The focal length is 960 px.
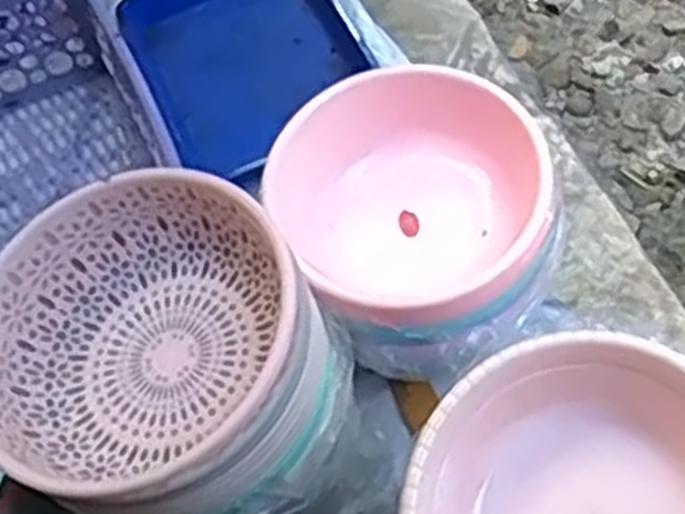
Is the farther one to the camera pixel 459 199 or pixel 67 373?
pixel 459 199

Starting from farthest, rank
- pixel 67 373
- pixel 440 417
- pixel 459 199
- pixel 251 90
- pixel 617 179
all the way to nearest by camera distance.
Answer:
pixel 617 179, pixel 251 90, pixel 459 199, pixel 67 373, pixel 440 417

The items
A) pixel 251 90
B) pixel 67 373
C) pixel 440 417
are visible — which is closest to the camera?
pixel 440 417

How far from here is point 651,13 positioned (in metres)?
1.71

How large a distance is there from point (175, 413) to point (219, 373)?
4.4 cm

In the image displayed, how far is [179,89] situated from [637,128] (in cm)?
82.0

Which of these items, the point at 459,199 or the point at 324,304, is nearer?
the point at 324,304

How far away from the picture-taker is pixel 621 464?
68.4 centimetres

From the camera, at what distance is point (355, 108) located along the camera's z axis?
901 millimetres

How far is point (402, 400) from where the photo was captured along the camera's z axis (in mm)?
979

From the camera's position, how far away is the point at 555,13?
1.75 m

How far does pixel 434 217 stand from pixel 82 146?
0.49 meters

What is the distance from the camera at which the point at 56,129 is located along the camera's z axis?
1.22 m

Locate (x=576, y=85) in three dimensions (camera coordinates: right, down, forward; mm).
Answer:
(419, -307, 1670)

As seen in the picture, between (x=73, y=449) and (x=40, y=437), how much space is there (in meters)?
0.03

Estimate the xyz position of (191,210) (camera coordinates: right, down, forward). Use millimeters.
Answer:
(-119, -38, 792)

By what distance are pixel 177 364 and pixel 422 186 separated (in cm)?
28.9

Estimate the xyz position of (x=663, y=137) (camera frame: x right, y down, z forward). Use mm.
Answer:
(551, -205, 1591)

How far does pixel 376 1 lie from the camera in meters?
1.78

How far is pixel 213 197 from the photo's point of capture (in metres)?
0.77

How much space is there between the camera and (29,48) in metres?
1.21

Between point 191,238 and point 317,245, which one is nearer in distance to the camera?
point 191,238

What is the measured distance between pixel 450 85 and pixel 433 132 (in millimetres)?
48
